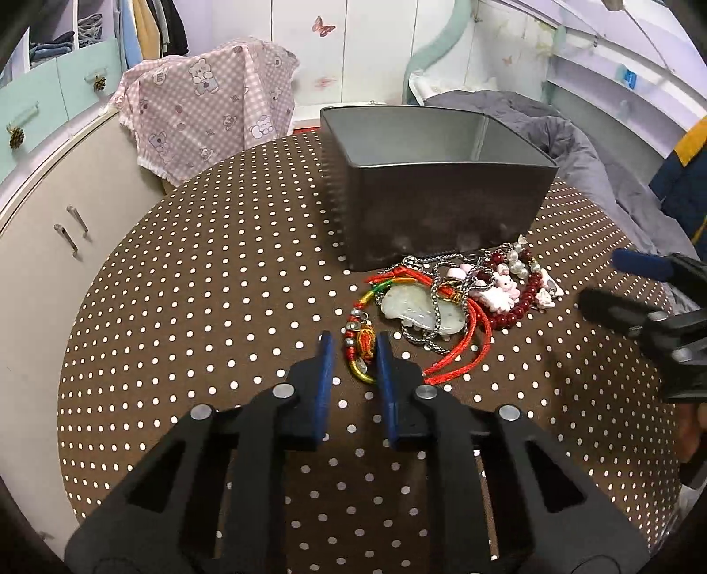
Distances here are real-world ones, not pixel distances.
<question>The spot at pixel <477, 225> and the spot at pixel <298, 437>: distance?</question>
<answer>around 0.149 m</answer>
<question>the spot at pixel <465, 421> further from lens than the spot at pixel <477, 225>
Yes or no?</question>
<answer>no</answer>
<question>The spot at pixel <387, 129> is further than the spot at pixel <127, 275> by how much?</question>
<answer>around 0.044 m</answer>
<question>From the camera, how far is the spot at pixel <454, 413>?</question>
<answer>around 0.066 m</answer>
